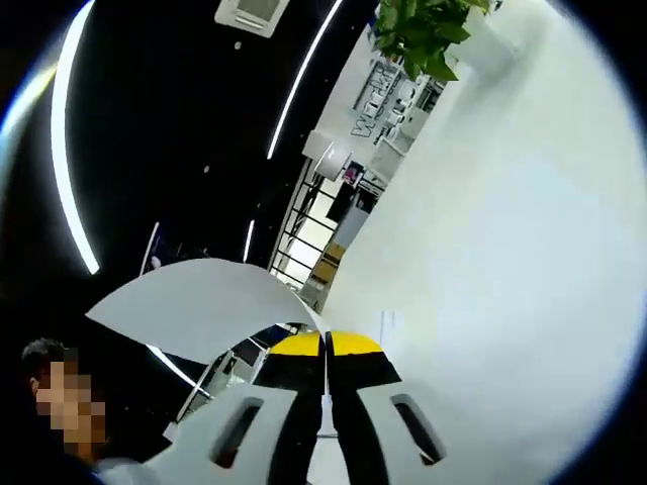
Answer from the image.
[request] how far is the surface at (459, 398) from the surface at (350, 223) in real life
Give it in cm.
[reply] 505.0
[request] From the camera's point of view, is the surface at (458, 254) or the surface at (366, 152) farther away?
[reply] surface at (366, 152)
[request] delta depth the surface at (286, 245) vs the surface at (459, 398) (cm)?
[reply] 627.6
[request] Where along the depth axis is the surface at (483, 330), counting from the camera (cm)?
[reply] 13.7
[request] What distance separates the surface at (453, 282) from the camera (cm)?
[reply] 22.3
